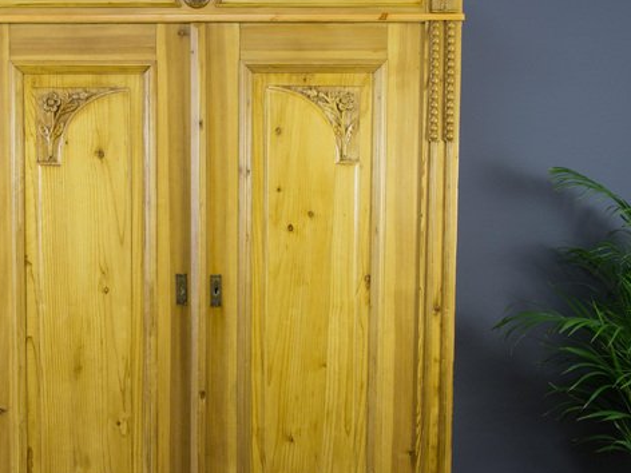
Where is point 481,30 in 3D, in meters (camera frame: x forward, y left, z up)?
(2.95, -0.51, 0.64)

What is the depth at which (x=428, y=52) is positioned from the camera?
239 cm

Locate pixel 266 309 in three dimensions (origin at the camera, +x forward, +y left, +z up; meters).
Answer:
(2.39, 0.13, -0.19)

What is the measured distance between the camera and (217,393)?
2378 mm

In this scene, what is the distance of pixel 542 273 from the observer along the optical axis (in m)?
3.00

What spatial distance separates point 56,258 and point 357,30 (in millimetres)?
971

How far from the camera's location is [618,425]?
111 inches

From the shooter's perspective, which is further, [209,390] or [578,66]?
[578,66]

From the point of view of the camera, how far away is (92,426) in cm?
235

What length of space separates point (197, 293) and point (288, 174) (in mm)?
387

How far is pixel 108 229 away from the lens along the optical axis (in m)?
2.32

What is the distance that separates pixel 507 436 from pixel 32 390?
1527 millimetres

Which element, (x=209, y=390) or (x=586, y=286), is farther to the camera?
(x=586, y=286)

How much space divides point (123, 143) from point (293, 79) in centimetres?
47

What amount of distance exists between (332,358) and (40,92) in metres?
1.03

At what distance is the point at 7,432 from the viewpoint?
232cm

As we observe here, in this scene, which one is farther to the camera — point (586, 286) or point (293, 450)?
point (586, 286)

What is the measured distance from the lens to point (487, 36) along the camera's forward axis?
9.69 ft

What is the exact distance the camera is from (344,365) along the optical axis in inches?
95.2

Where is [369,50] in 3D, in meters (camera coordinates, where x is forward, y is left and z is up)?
(2.37, -0.13, 0.47)

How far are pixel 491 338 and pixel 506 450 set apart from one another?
36 cm
